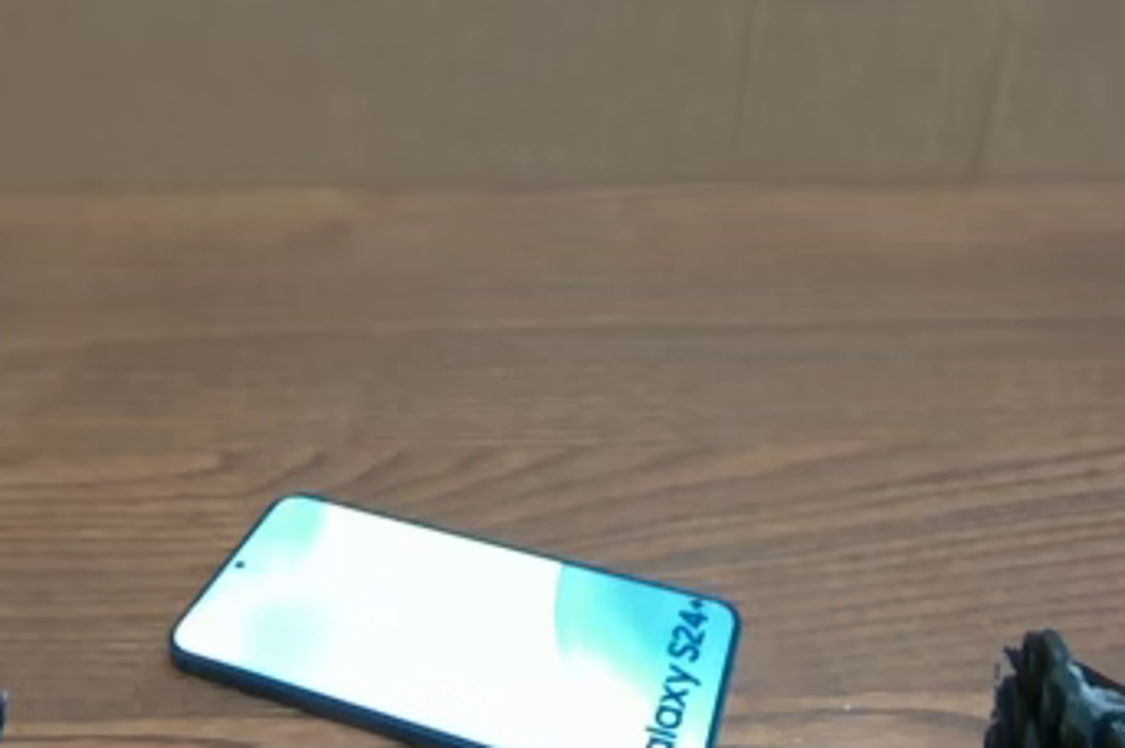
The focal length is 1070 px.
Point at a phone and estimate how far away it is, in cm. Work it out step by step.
Pixel: (536, 664)
Edge pixels: (223, 567), (715, 718)
Span in the image = sqrt((715 - 223)^2 + (718 - 567)^2) = 515 px
Real span: about 15.5 cm
Distance = focal length * real span / span in the image = 1070 * 15.5 / 515 = 32.2 cm
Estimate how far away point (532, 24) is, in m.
0.582
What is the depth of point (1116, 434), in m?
0.414
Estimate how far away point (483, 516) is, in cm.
37.1
